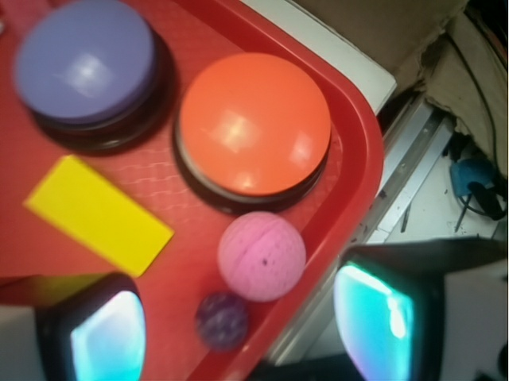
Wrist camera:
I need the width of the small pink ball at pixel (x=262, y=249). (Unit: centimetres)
about 3.9 cm
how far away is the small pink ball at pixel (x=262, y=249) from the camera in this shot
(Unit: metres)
about 0.108 m
